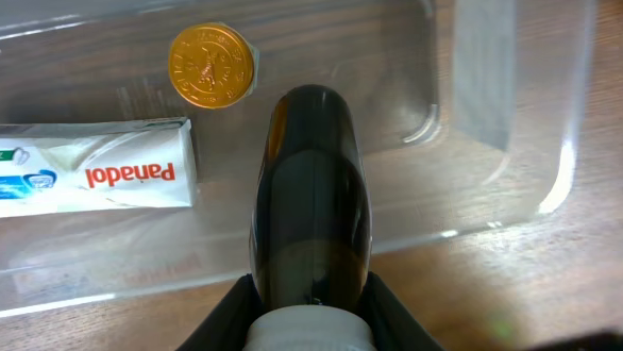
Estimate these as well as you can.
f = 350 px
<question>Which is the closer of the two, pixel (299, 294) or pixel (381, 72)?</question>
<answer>Pixel (299, 294).</answer>
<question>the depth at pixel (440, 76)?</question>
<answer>8.9 inches.</answer>
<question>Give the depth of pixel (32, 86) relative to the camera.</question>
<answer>8.3 inches.</answer>
